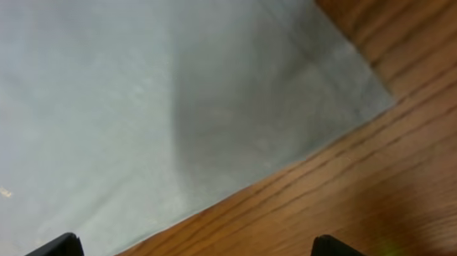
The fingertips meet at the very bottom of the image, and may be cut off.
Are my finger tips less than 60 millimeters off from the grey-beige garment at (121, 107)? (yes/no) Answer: No.
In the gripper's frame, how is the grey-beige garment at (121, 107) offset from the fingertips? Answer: 45 millimeters left / 26 millimeters up / 86 millimeters forward.
